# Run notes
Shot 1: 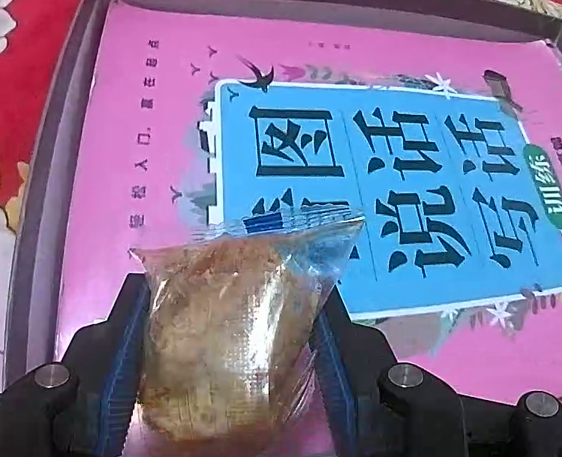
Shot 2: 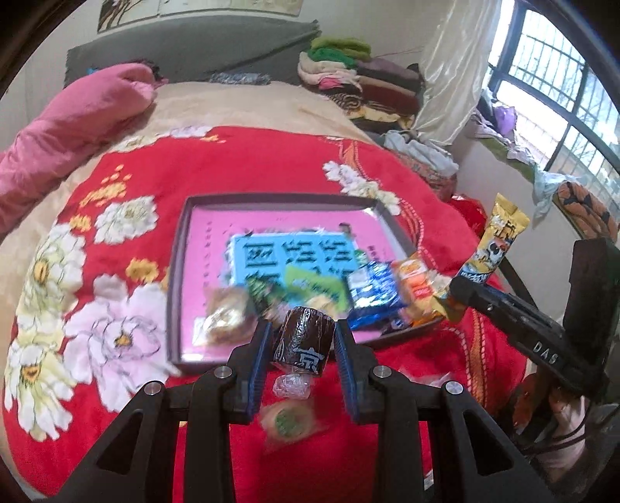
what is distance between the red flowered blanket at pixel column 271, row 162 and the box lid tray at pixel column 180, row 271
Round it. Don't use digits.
Thirty-one centimetres.
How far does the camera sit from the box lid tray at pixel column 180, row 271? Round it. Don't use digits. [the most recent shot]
Twenty-four centimetres.
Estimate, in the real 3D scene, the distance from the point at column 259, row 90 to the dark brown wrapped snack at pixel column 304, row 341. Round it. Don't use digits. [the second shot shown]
One hundred forty-four centimetres.
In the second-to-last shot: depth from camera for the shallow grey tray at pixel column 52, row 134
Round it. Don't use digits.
Fifteen centimetres.
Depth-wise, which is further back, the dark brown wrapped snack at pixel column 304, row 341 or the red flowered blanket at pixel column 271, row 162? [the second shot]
The red flowered blanket.
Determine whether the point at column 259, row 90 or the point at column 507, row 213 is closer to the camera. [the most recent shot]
The point at column 507, row 213.
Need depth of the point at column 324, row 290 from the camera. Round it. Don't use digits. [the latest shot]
Twenty-six centimetres.
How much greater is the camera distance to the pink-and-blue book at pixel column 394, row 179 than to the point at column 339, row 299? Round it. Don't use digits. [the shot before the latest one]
Nine centimetres.
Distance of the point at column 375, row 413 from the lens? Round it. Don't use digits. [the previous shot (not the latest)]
Eight centimetres.
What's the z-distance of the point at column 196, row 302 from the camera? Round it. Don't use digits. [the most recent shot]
Twenty-three centimetres.
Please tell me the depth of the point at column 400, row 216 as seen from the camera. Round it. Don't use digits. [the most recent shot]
Forty centimetres.
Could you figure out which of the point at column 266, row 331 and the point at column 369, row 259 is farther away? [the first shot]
The point at column 369, row 259.
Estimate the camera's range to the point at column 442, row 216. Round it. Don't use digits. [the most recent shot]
Forty-two centimetres.
